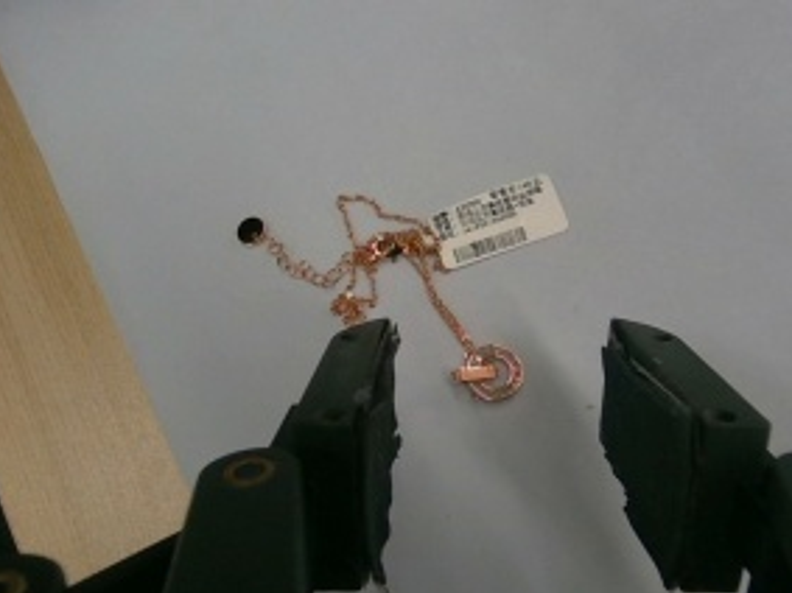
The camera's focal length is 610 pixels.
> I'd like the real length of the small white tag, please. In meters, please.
0.03 metres.
